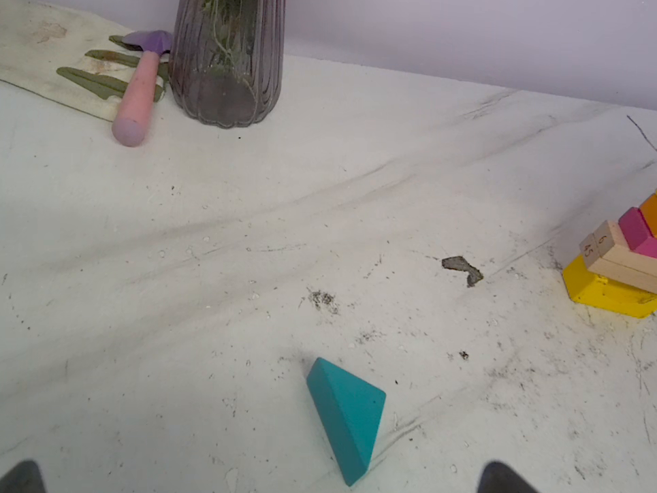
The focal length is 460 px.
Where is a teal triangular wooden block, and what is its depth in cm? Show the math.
Position in the image: (348, 400)
Edge pixels: (323, 425), (384, 402)
Span in pixels = sqrt((384 - 323)^2 + (425 - 402)^2) = 65 px
Physical span ≈ 3.5 cm
Depth = focal length * physical span / span in pixels = 460 * 3.5 / 65 = 24.8 cm
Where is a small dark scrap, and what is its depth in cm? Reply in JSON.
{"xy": [457, 263], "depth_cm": 35.8}
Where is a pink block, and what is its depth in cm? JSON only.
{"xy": [643, 241], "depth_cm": 30.4}
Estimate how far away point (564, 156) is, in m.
0.481
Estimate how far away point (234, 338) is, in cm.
28.6
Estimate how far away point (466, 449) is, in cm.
26.5
